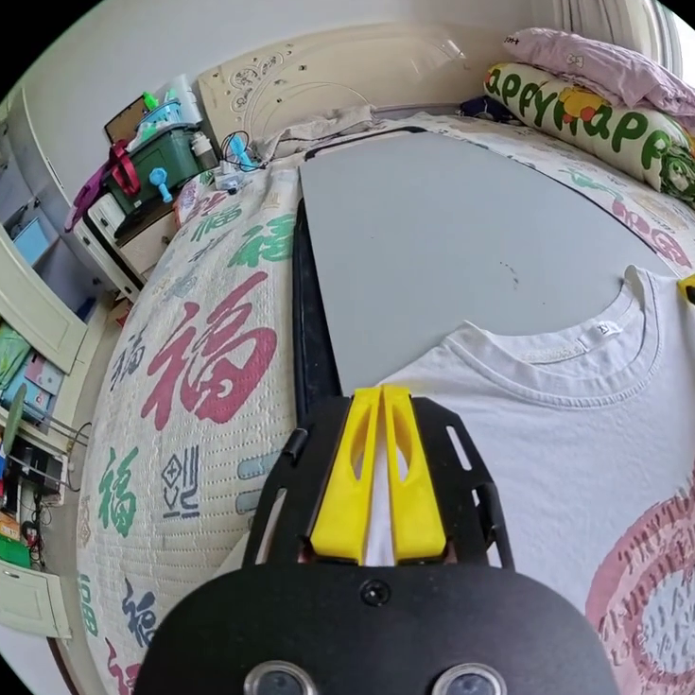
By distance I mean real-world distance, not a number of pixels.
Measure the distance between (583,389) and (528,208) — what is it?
0.39 m

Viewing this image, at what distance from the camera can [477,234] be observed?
37.2 centimetres

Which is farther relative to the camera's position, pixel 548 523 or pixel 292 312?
pixel 292 312

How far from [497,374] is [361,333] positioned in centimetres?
15.4

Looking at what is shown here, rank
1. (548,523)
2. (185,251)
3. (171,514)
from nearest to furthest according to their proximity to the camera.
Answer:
(548,523)
(171,514)
(185,251)

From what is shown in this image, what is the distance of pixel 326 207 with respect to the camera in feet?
1.86

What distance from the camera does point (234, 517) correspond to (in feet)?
0.75

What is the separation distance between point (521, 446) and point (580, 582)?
13.1cm

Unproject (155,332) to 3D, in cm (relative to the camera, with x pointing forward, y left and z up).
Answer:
(51.0, 42.4, 4.6)

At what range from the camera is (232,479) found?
25.7 cm

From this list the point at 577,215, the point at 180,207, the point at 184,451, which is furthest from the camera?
the point at 180,207

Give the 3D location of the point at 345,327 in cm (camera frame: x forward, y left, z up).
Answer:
(31.6, 0.2, 2.4)

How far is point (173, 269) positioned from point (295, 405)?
689 mm

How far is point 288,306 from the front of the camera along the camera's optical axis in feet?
1.34

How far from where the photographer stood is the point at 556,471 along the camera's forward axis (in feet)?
0.52

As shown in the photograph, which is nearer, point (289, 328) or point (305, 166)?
point (289, 328)

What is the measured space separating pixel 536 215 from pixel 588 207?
0.573 feet

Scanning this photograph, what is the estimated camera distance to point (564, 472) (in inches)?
6.10

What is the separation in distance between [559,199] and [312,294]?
1.801 feet

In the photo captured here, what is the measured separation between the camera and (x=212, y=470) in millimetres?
271

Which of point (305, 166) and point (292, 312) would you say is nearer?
point (292, 312)

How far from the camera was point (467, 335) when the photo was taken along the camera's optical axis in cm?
26.5

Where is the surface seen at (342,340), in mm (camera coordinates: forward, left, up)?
(305, 5, 8)
